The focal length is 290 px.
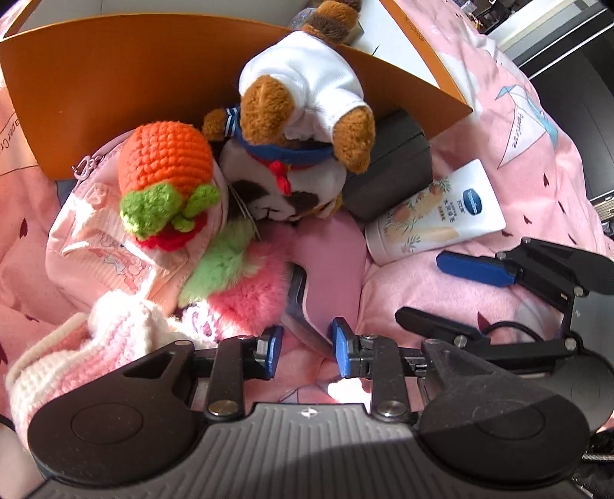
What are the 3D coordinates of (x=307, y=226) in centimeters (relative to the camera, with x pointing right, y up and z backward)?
(0.0, 1.9, -18.0)

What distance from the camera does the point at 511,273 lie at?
15.1cm

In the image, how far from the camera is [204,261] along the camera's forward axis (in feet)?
0.43

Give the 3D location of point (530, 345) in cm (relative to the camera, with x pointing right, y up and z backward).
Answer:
(11.1, -4.5, -10.6)

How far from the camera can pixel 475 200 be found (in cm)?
18.7

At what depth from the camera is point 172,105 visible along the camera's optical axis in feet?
0.39

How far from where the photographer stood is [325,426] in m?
0.06

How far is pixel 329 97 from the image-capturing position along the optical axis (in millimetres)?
83

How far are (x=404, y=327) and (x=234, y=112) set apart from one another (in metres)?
0.15

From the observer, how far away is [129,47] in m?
0.08

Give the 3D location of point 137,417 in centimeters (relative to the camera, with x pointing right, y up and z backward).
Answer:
(-3.9, -3.7, -5.0)

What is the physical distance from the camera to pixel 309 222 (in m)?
0.18

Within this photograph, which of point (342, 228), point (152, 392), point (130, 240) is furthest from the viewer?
point (342, 228)

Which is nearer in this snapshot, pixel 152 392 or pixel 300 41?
pixel 152 392

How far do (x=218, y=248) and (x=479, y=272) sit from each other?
16.6 centimetres

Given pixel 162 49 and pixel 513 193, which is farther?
pixel 513 193

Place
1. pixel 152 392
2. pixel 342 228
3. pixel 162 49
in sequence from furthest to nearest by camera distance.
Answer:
pixel 342 228 → pixel 162 49 → pixel 152 392

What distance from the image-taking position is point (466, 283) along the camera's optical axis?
0.614ft

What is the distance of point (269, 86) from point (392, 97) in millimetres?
118

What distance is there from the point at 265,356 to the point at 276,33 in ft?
0.43

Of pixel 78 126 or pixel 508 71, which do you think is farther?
pixel 508 71

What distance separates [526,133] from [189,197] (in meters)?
0.34

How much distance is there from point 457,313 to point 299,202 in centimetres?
13.4
